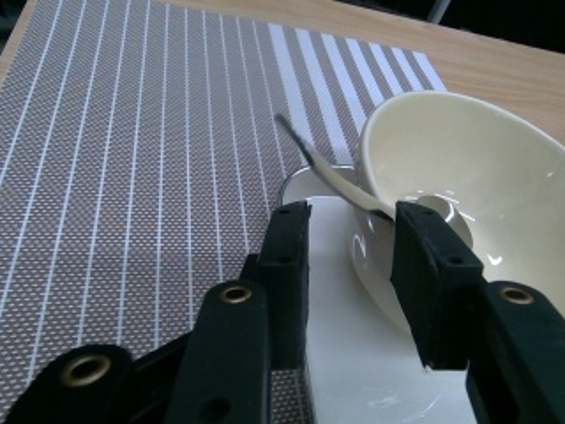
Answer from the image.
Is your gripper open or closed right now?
My gripper is open, with a clear gap between the fingers.

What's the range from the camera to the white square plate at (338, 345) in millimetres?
about 160 millimetres

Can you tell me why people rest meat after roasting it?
Resting lets the juices settle back into the meat, so less runs out when it's cut.

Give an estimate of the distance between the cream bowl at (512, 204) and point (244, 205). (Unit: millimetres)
about 139 millimetres

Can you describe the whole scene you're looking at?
I see a cream bowl tilted on a white dish, with a slim, pale-handled utensil by its rim. They sit on a grey woven mat with white stripes, on a light wooden surface. My dark gripper fingers reach in from the bottom of the view.

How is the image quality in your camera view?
The picture is a little soft and grainy, but the main objects are easy to make out.

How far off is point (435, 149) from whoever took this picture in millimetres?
about 188 millimetres

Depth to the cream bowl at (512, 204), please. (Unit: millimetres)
about 189 millimetres

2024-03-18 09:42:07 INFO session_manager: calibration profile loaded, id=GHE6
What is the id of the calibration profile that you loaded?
The calibration profile id is GHE6.

